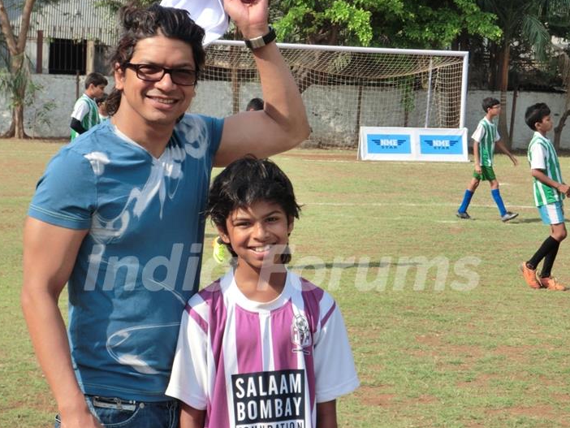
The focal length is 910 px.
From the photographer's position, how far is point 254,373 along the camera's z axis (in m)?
2.70

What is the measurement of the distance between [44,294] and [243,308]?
2.03 feet

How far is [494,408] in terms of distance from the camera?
18.4ft

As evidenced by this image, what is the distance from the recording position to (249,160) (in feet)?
9.26

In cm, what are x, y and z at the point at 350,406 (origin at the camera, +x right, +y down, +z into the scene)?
(40, 118, 562)

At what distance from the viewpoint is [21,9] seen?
3363cm

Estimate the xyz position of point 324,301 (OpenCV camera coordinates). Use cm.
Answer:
(12, 27, 282)

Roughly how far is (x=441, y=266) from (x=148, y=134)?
810 centimetres

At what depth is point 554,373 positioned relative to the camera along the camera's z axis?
6.39m

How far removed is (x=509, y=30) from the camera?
30.0m

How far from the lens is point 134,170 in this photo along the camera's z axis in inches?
99.8

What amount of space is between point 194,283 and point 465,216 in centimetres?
1188

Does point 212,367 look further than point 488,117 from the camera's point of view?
No

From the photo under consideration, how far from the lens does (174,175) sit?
2608 millimetres

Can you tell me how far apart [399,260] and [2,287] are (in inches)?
175

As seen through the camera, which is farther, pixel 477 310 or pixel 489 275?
pixel 489 275

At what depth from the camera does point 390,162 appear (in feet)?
78.4

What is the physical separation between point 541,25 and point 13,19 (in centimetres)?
2138

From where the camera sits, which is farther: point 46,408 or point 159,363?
point 46,408

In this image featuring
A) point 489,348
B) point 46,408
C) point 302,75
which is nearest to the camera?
point 46,408

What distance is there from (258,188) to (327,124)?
90.5ft

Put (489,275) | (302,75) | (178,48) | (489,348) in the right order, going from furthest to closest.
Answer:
(302,75) > (489,275) > (489,348) > (178,48)

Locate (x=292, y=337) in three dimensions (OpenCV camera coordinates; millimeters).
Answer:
(23, 367, 2717)
